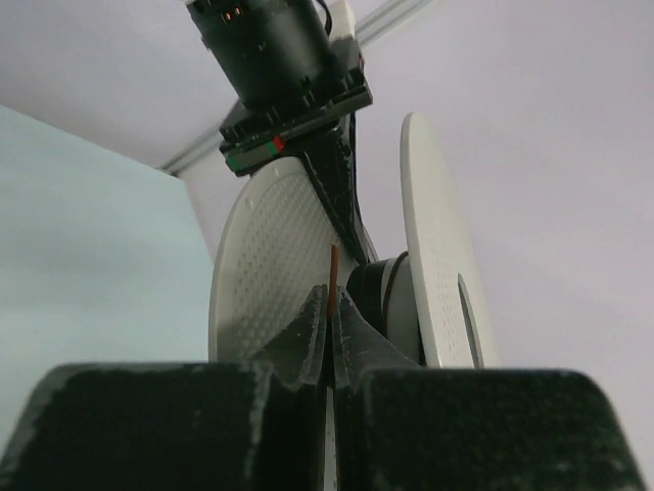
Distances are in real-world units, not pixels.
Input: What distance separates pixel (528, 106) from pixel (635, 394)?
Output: 43.8 centimetres
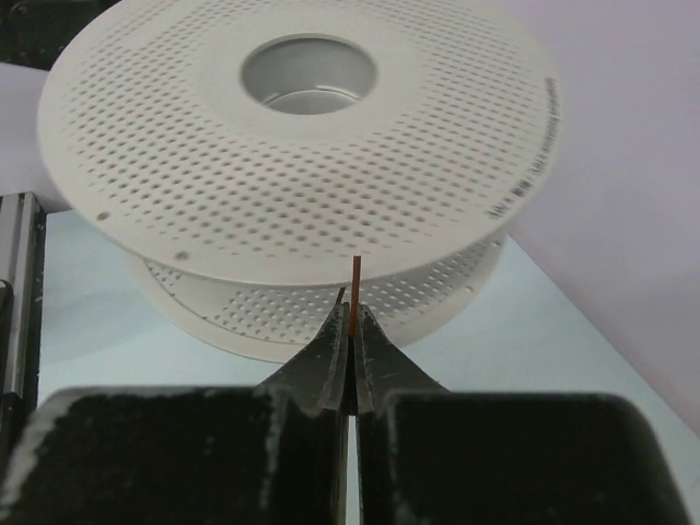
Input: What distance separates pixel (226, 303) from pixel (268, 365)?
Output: 34.7 centimetres
